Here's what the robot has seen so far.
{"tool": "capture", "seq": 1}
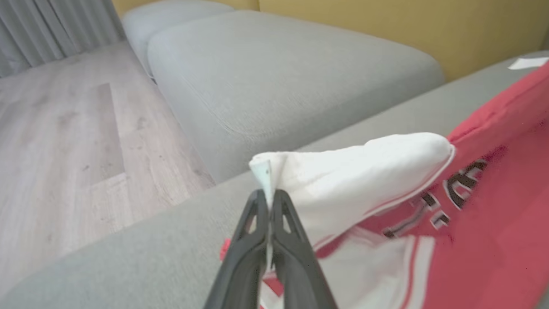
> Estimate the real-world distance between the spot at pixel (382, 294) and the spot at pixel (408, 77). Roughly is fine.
roughly 53 centimeters
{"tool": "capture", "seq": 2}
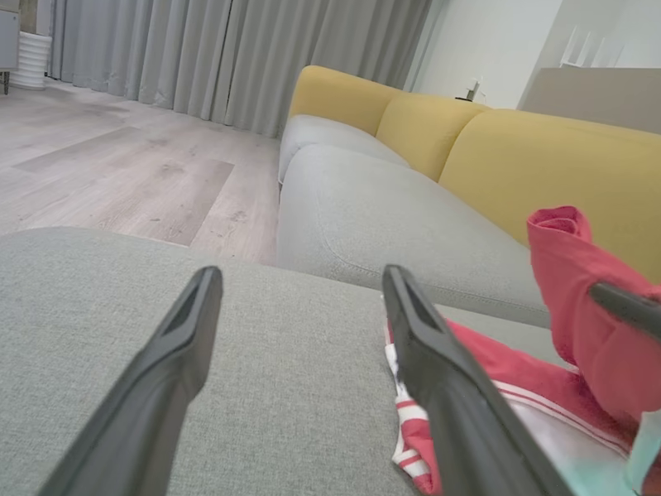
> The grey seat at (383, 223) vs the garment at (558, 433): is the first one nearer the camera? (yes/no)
no
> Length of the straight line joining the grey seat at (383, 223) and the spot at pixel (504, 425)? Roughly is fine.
roughly 70 centimeters
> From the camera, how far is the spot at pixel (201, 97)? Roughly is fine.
roughly 340 centimeters
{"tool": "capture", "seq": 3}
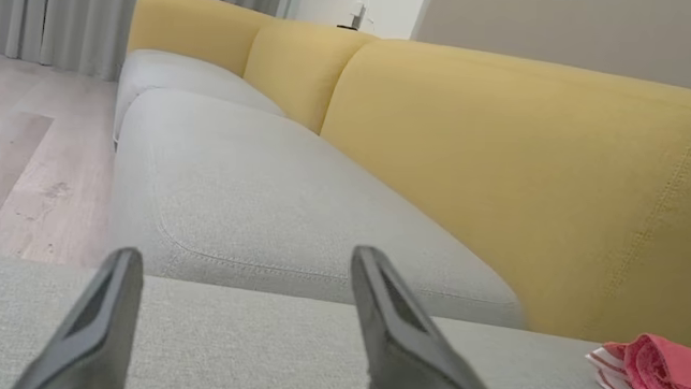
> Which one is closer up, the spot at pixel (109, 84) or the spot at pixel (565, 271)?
the spot at pixel (565, 271)
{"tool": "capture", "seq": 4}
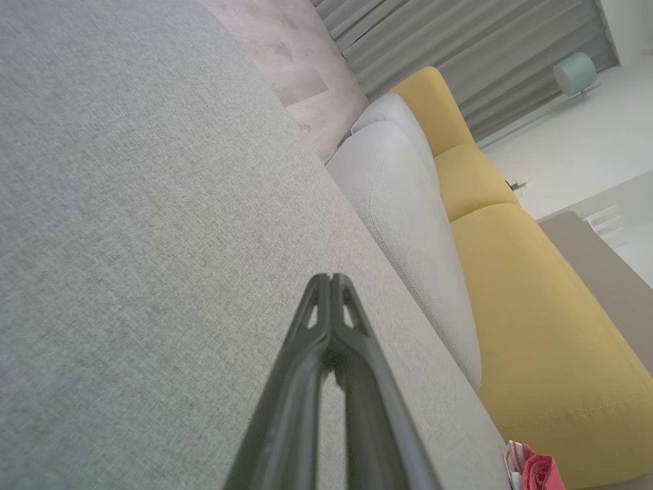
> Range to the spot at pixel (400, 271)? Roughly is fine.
roughly 63 centimeters
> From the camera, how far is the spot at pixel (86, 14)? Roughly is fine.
roughly 19 centimeters
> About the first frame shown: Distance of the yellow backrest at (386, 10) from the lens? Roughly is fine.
roughly 79 centimeters
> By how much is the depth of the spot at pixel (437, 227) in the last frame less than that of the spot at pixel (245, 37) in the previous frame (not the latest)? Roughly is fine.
175 centimeters
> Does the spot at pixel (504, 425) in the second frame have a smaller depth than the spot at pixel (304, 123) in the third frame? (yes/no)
yes
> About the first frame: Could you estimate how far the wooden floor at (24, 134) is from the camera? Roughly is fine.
roughly 142 centimeters
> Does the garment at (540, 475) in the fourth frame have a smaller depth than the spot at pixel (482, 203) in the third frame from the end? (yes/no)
yes
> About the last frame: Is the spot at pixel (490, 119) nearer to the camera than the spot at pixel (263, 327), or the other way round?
the spot at pixel (263, 327)
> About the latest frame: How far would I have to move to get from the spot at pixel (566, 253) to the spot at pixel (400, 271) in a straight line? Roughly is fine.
roughly 127 centimeters
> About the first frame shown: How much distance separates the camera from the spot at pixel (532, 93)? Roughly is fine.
roughly 23 centimeters
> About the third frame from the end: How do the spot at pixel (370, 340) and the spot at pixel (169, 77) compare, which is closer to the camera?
the spot at pixel (370, 340)
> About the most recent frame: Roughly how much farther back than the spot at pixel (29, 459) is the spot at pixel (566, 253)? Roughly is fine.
roughly 139 centimeters
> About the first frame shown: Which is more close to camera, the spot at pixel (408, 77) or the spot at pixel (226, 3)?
the spot at pixel (408, 77)
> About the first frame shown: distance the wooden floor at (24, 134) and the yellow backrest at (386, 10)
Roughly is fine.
roughly 181 centimeters
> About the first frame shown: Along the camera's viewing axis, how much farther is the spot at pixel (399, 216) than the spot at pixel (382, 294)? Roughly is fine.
roughly 5 centimeters
